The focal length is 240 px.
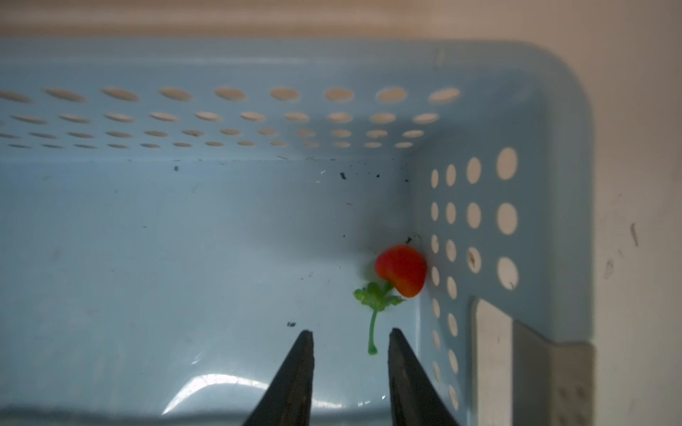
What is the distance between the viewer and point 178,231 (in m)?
0.140

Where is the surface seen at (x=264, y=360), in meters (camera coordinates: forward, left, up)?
(0.142, 0.046, -0.083)

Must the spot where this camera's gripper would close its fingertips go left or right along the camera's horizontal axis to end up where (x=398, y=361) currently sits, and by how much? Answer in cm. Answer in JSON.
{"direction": "right", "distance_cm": 1.8}

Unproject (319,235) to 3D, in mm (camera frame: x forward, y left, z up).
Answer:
(141, 13, -14)

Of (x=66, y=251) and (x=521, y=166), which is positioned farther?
(x=66, y=251)

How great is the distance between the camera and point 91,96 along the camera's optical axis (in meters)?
0.073

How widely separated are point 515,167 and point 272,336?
5.60 inches

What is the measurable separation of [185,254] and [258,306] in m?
0.051

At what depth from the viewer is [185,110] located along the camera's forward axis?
0.081 metres

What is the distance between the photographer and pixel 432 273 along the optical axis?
0.412 feet

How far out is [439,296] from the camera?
119 mm

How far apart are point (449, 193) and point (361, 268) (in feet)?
0.209

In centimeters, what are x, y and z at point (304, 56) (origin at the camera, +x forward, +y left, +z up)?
(6.1, 0.9, 3.7)

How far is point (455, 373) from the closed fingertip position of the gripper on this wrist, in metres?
0.057

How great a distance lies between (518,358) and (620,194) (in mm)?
154

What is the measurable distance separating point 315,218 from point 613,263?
0.189 m

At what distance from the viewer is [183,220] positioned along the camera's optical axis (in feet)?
0.459

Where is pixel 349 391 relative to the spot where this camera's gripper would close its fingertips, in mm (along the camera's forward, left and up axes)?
(47, -4, -50)

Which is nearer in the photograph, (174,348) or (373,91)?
(373,91)

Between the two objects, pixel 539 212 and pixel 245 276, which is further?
pixel 245 276

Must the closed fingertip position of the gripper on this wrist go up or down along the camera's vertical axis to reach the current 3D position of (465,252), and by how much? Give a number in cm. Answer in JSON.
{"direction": "up", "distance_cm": 3.5}

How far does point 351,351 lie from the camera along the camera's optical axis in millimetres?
142

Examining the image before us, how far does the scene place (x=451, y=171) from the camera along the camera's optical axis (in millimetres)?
104

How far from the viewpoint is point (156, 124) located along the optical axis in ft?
0.301

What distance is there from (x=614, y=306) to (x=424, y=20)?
20.5cm
